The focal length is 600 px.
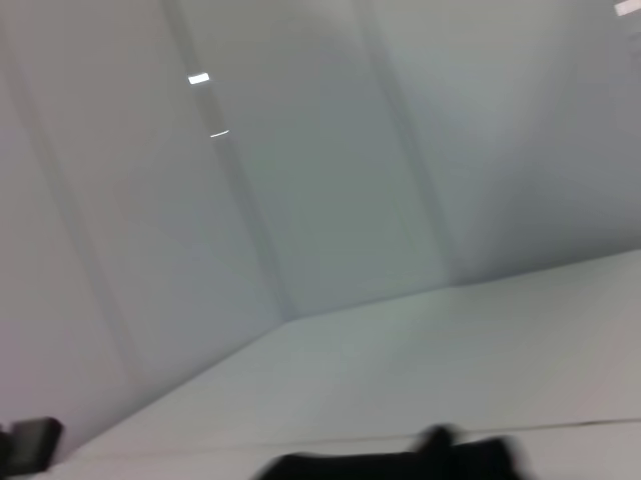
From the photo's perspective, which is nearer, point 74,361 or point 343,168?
point 74,361

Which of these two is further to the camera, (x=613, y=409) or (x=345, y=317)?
(x=345, y=317)

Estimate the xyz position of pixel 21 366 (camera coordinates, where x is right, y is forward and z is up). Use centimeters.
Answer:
(-43.1, 86.5, -17.7)

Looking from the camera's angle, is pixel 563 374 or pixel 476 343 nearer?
pixel 563 374

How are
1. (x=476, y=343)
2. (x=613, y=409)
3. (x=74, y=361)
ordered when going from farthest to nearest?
(x=74, y=361) > (x=476, y=343) > (x=613, y=409)

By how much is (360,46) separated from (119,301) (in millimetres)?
606

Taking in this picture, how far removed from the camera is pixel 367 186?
115.2 centimetres

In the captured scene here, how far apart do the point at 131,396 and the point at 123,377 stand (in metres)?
0.034

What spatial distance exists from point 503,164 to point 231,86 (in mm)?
581

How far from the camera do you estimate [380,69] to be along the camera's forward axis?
3.524ft

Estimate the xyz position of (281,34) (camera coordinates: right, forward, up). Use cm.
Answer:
(-8.5, 116.0, 39.4)

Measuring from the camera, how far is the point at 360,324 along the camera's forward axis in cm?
107.4

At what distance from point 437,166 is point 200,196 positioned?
46.6 centimetres

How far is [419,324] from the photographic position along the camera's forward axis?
3.045 ft

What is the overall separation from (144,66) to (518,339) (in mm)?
863

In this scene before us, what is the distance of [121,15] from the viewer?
1.157 m

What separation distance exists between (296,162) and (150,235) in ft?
1.060

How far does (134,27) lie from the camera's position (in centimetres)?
117.5

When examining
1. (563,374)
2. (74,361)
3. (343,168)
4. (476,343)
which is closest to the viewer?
(563,374)

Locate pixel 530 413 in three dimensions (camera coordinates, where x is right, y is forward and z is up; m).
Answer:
(0.164, 0.494, -0.139)

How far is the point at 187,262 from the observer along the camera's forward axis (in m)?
1.139

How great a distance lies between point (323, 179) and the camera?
3.937 ft

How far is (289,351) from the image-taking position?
1053 mm
